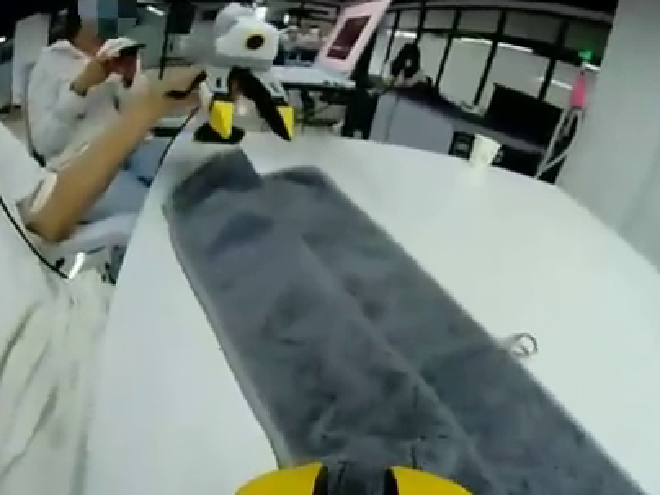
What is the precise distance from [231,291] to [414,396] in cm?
16.0

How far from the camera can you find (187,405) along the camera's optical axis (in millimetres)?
180

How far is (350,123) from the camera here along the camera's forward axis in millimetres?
947

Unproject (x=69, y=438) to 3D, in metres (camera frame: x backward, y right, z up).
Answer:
(-0.190, -0.218, -0.140)

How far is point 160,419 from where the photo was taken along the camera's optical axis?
169mm

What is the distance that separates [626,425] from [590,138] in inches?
109.58

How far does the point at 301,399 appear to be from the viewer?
193mm

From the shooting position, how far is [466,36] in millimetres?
4088

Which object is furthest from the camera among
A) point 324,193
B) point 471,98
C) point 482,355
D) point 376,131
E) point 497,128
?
point 471,98

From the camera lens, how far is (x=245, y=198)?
394 mm

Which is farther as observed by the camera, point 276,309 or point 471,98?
point 471,98

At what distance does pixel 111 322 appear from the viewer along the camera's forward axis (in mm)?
223

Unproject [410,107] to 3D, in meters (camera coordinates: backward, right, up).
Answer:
(-2.528, 0.610, 1.128)

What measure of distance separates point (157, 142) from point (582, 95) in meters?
2.835

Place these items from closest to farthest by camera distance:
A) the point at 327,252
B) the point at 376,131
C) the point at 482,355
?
the point at 482,355
the point at 327,252
the point at 376,131

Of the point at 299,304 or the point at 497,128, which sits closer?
the point at 299,304

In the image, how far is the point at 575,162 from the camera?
87.89 inches

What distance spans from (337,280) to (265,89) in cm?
26.9

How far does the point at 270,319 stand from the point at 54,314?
0.808 ft

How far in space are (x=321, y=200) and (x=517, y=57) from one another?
4.431 m

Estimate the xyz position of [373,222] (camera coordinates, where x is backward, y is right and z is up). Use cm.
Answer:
(-41.2, 5.1, 3.0)

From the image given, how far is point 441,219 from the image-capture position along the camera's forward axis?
0.480m

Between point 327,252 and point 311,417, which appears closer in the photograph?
point 311,417
